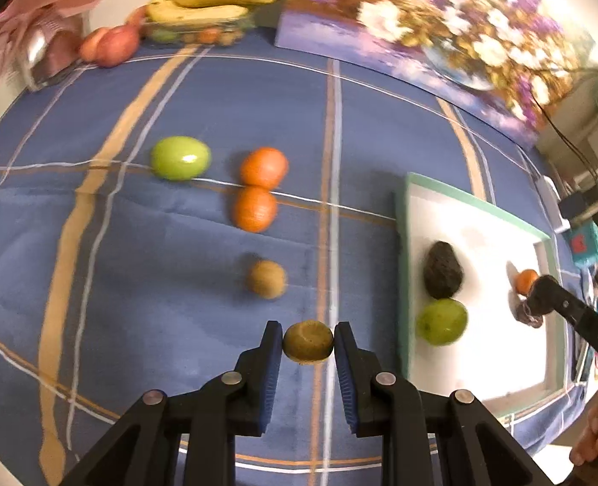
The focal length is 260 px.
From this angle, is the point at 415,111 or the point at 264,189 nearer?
the point at 264,189

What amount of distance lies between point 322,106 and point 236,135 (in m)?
0.110

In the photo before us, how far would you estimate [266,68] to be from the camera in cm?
29.3

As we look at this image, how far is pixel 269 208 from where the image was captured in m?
0.184

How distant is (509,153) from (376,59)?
0.310 meters

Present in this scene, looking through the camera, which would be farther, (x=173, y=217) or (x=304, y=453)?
(x=173, y=217)

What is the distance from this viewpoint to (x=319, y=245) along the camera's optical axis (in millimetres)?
208

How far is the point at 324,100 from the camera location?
0.282 meters

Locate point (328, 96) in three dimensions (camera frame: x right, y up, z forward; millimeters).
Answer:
(35, 183, 287)

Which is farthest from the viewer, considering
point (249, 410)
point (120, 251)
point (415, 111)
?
point (415, 111)

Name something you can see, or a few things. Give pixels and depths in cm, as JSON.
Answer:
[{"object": "green fruit", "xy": [442, 321], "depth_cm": 16.7}, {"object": "small brown kiwi", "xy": [308, 342], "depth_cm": 10.7}, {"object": "blue cloth", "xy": [173, 301], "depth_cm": 16.8}, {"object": "green mango", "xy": [180, 158], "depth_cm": 18.4}]

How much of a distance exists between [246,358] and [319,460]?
0.127m

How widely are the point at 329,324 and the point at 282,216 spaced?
92 mm

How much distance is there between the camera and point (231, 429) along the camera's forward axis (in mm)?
60

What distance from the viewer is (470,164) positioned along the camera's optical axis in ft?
0.977

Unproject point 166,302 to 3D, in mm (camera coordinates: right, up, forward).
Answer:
(-95, -41, 166)

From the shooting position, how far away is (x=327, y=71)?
31.6 centimetres

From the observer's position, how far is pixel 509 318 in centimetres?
21.9
